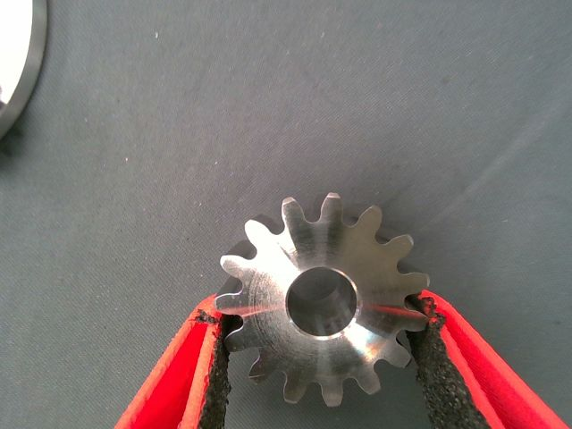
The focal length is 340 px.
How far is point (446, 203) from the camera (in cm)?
13.0
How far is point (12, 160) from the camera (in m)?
0.126
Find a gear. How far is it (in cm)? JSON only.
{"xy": [334, 321], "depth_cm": 8.0}
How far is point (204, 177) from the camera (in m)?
0.128
